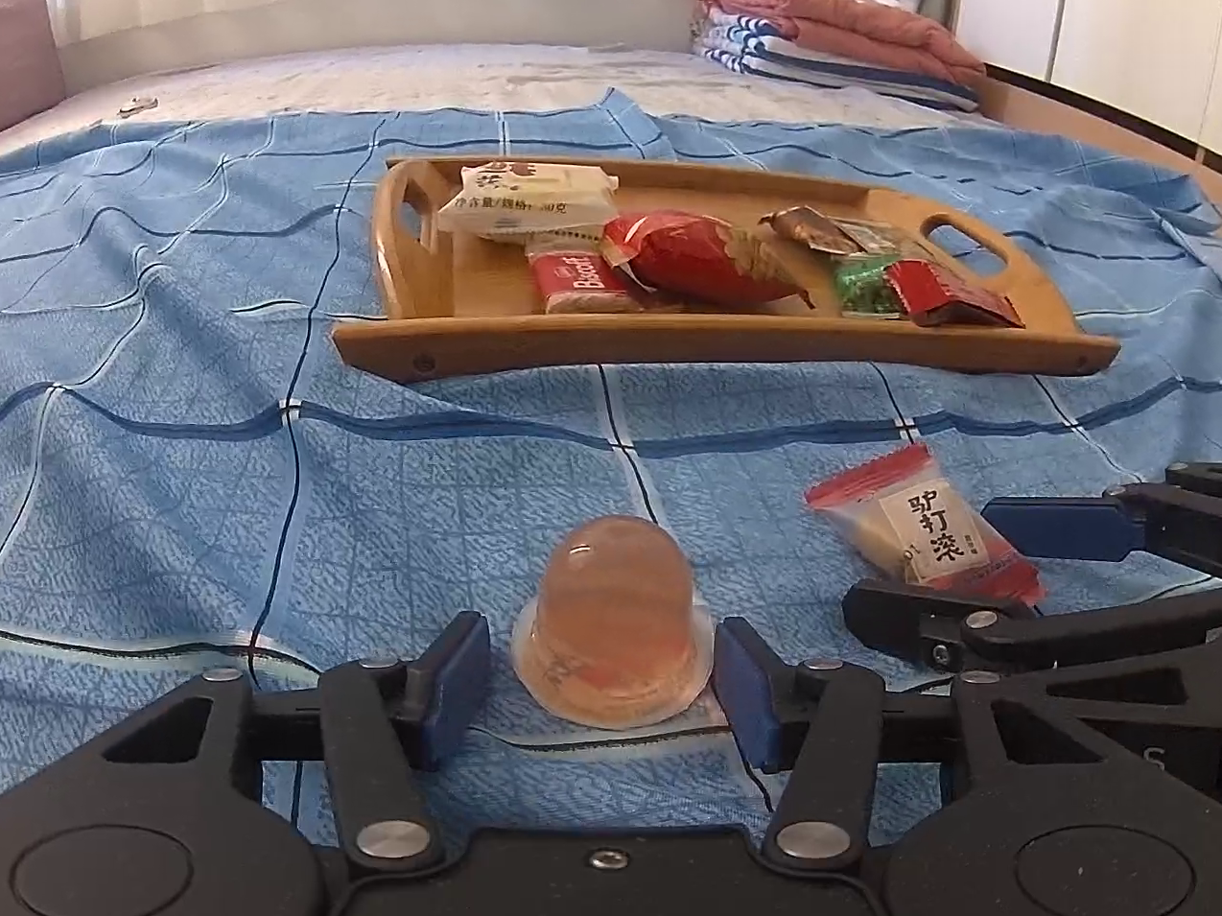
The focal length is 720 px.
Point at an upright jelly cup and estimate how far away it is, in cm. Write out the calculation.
Position in the image: (613, 622)
Edge pixels: (574, 723), (671, 537)
Size in pixels = √((671 - 574)² + (723 - 537)²) = 210 px
Physical size ≈ 4.4 cm
Distance = focal length · physical size / size in pixels = 720 · 4.4 / 210 = 15.1 cm
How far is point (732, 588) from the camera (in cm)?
18.5
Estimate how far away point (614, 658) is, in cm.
13.9
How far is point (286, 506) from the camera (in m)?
0.189
